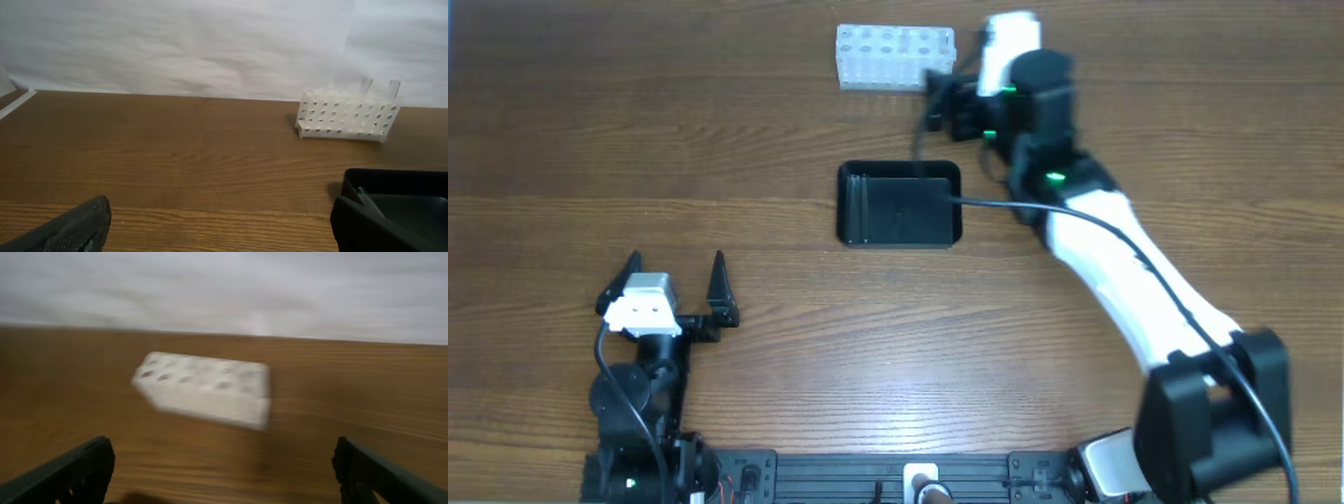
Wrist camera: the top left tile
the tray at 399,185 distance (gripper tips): 35.8 centimeters
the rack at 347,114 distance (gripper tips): 43.9 centimeters
